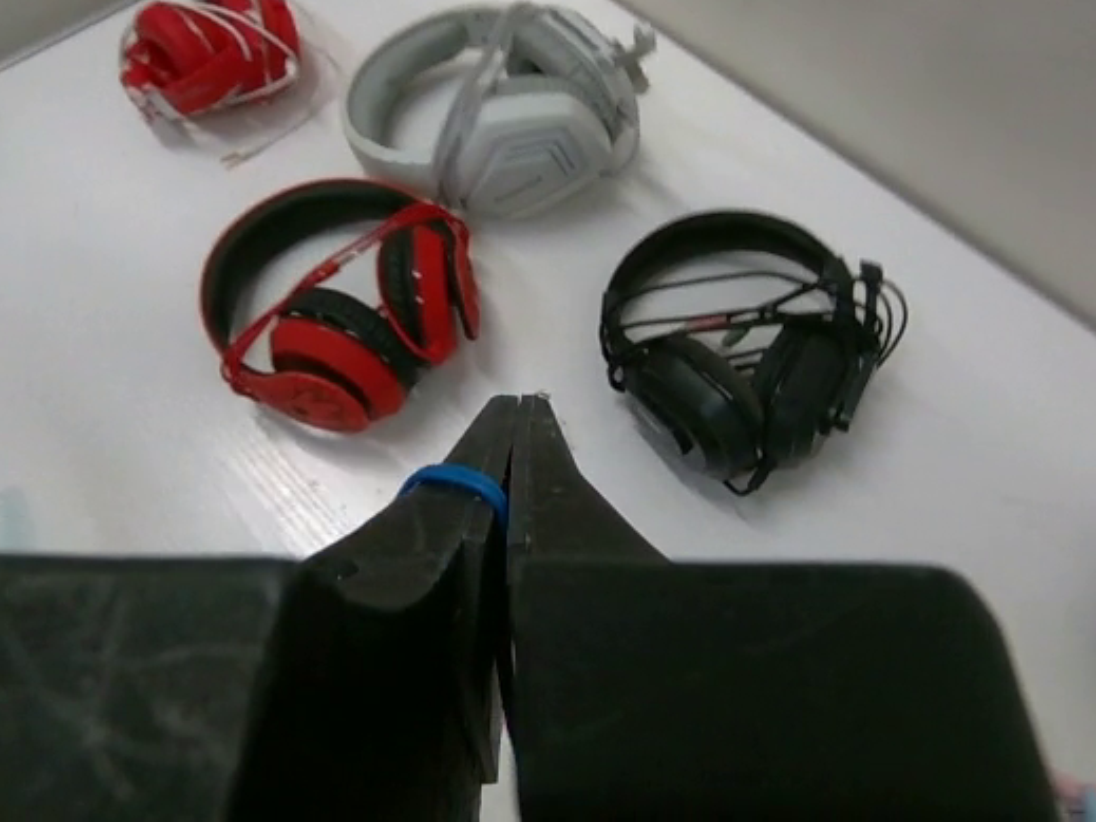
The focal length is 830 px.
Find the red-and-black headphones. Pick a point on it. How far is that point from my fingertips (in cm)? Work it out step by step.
Where the fingertips would meet: at (517, 415), depth ≈ 14.9 cm
Red-and-black headphones: at (347, 358), depth ≈ 45.0 cm
Forward = object depth − fingertip depth = 45.0 − 14.9 = 30.1 cm
Right of the fingertips ≈ -10.4 cm
Down from the fingertips ≈ 0.8 cm
Distance = √(forward² + right² + down²) = √(30.1² + (-10.4)² + 0.8²) = 31.9 cm
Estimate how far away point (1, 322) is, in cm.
55.0
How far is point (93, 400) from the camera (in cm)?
52.1
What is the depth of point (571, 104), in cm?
52.8
